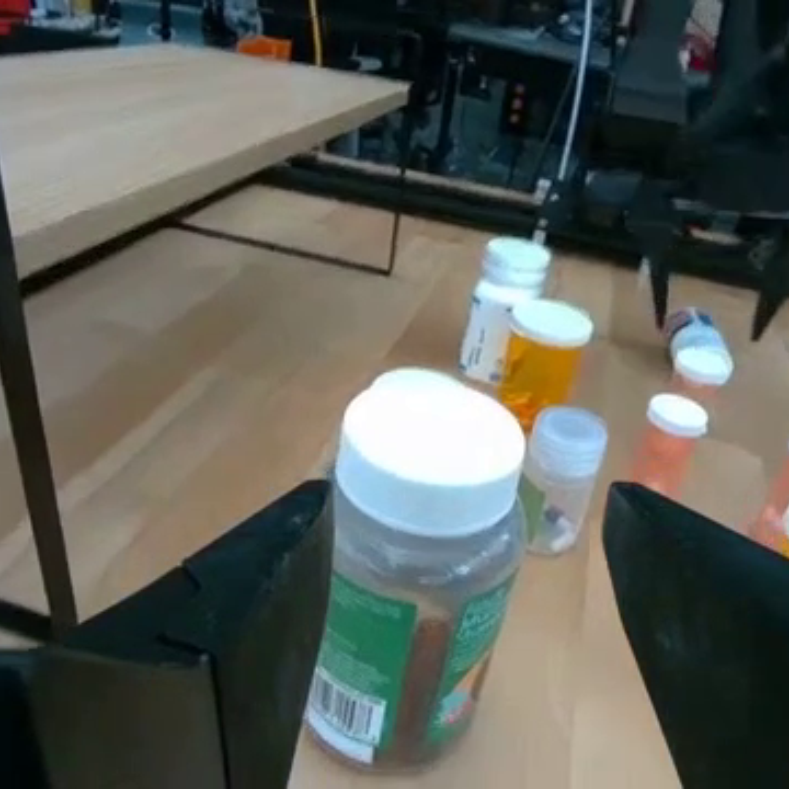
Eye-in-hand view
The gap between the jaw tips and the green-labelled bottle seen at (x=419, y=557) is about 3 in.
